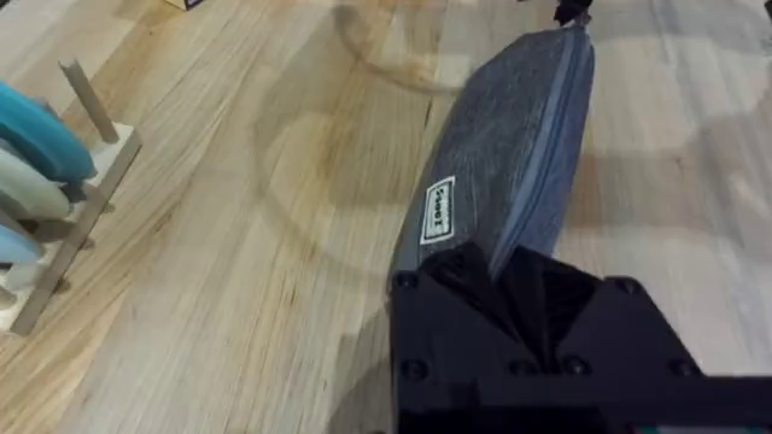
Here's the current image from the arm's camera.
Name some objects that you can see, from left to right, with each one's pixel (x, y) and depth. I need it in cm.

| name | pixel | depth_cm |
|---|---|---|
| beige plate | [25, 193] | 17.9 |
| light blue plate | [40, 138] | 18.2 |

